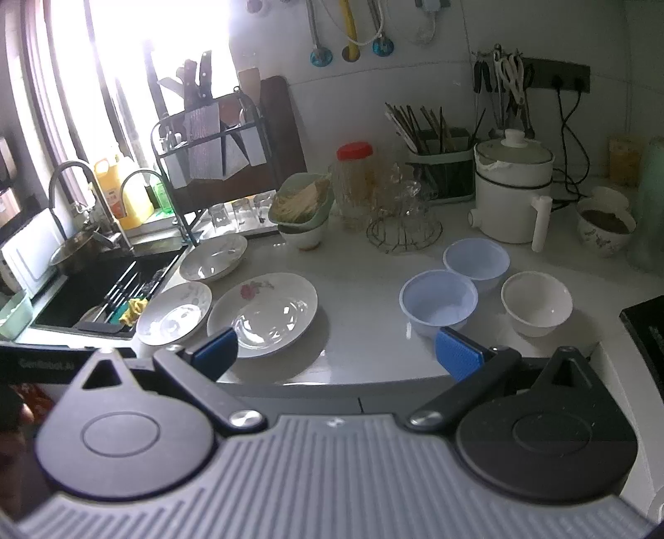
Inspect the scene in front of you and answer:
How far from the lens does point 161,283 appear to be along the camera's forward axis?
29.26 inches

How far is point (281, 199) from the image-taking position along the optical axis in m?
0.669

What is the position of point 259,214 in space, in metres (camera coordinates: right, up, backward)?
(-0.205, 0.106, -0.813)

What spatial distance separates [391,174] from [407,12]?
42.9 cm

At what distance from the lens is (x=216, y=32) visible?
25.59 inches

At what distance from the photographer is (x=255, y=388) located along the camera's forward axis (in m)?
0.410

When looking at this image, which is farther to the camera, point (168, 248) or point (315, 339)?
point (168, 248)

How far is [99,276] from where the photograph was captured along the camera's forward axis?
0.942 meters

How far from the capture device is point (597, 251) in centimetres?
44.9

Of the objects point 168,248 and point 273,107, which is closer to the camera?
point 273,107

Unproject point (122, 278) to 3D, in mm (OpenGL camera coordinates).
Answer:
(-683, -81, -809)

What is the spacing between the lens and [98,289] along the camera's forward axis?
0.956 metres

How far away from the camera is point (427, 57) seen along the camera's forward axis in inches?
24.49

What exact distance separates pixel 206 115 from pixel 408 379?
0.653 metres

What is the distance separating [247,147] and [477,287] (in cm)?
55.5

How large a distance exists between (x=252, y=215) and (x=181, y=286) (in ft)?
0.938

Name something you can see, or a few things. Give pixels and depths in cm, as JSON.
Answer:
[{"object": "white pot", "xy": [513, 193], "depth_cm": 48.5}, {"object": "red-lidded jar", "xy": [355, 183], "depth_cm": 70.3}, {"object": "chopstick holder", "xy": [440, 166], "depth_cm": 68.2}]

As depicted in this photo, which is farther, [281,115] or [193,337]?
[281,115]
